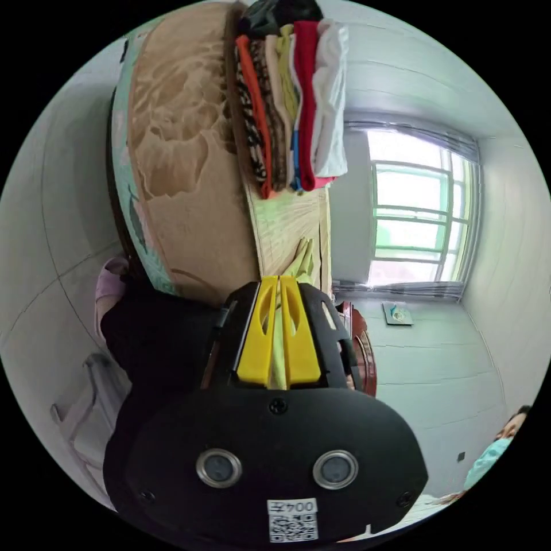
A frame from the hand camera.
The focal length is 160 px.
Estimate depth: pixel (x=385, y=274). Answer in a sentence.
The camera is 295 cm from pixel (x=385, y=274).
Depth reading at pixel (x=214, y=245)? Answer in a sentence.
Its depth is about 28 cm.
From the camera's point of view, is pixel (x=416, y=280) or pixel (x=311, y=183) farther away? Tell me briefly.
Pixel (x=416, y=280), I'd say.
